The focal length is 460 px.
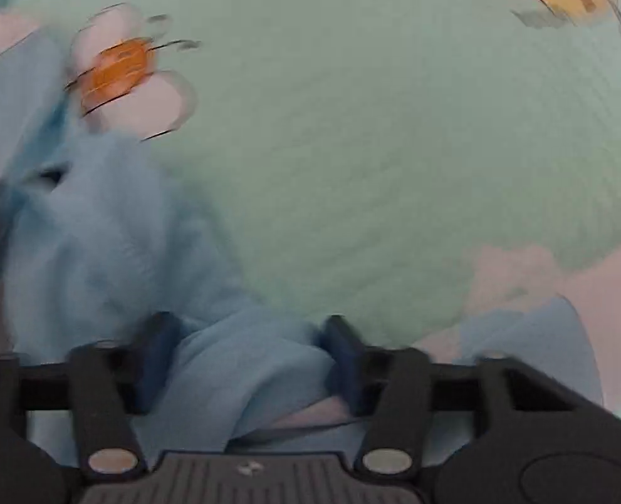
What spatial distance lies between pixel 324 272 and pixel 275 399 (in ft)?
0.250

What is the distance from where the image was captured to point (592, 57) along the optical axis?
0.775 ft

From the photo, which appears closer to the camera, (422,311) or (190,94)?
(422,311)

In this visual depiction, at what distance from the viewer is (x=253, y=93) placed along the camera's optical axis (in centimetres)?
23.6

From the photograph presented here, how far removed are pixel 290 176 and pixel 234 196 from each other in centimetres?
2.7

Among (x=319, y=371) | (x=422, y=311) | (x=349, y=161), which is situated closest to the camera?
(x=319, y=371)

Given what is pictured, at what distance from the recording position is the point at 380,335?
0.177m

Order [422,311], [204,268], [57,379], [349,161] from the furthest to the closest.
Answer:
[349,161]
[422,311]
[204,268]
[57,379]

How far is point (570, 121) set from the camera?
21.5 cm

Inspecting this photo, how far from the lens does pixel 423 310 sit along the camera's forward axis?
180 mm

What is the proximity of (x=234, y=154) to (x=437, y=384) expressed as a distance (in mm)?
161

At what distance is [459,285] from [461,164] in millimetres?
60

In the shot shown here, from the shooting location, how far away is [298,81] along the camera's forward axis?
0.780ft

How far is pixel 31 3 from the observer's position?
1.044 feet

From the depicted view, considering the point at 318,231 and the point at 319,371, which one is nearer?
the point at 319,371

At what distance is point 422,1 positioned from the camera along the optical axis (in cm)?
26.3

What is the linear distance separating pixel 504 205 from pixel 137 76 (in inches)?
8.43

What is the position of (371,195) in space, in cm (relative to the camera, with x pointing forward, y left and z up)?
(20.4, -2.7, 2.5)

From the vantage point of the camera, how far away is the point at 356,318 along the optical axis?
180mm

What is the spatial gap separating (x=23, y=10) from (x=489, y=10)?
38.2 cm

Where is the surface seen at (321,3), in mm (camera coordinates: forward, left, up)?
(268, -11, 158)

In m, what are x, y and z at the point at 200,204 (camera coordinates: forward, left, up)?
(0.208, 0.050, 0.022)

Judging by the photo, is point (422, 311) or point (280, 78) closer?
point (422, 311)
